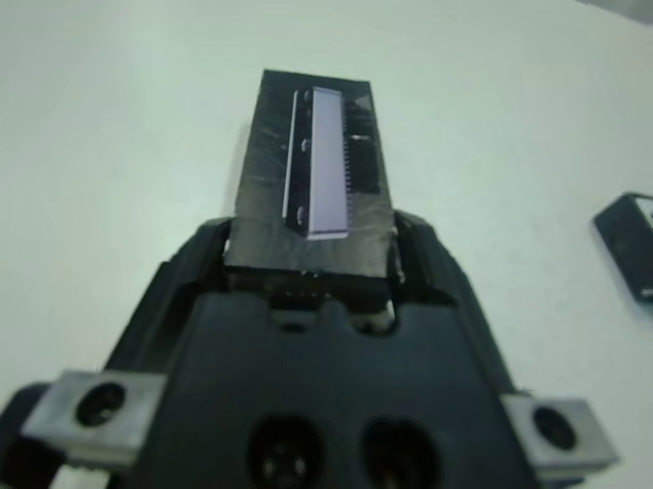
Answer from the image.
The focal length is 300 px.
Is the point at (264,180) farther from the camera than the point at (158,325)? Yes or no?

yes

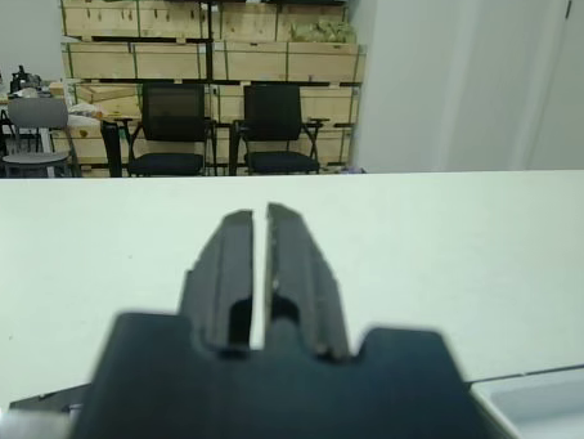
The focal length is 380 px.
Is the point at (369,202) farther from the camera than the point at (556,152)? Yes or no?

no

